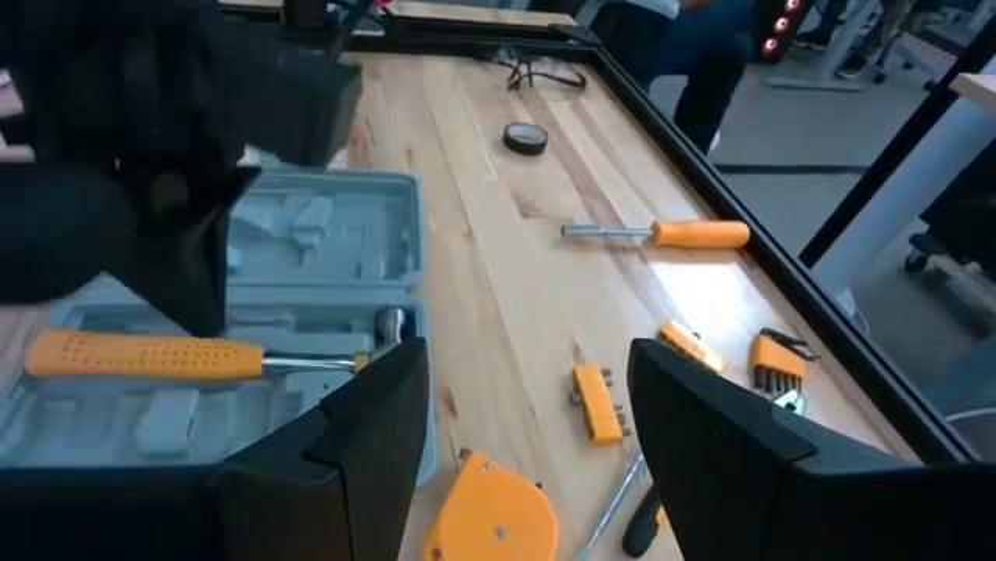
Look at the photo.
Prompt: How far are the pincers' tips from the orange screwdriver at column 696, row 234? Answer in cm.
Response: It's 36.4 cm.

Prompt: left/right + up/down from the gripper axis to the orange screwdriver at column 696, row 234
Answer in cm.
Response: It's 16.0 cm to the right and 6.2 cm down.

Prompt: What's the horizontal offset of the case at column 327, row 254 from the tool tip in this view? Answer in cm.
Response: Should be 12.8 cm to the left.

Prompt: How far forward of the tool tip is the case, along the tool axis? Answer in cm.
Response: Still 24.0 cm.

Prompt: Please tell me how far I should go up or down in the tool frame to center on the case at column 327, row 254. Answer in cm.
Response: The up/down move of the end effector in its own frame that lines it up with the case at column 327, row 254 is 5.4 cm down.

